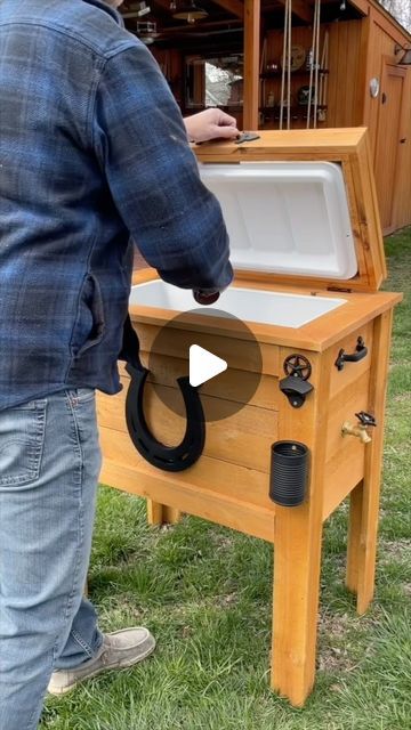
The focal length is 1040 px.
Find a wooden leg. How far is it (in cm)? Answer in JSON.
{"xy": [371, 480], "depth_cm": 261.9}
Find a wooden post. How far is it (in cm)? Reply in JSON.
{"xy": [301, 548], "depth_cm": 226.2}
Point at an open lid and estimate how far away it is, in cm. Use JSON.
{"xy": [300, 207], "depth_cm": 249.7}
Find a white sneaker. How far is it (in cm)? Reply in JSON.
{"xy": [106, 658], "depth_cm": 249.8}
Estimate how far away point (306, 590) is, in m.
2.281
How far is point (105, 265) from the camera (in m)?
1.890
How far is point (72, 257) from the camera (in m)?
1.837
